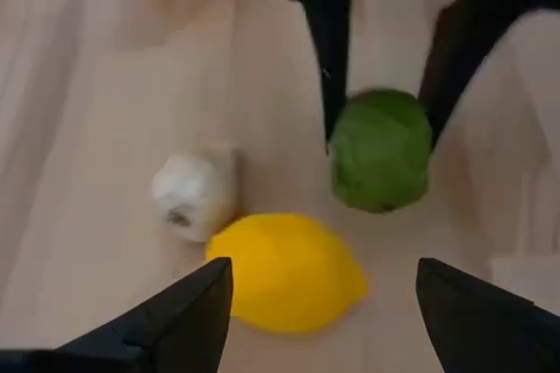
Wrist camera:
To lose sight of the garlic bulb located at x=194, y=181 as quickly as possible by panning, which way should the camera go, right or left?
right
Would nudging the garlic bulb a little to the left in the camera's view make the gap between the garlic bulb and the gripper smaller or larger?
larger
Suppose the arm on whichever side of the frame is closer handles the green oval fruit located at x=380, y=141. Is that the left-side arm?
no
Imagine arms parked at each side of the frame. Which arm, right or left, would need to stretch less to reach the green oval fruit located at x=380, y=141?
right
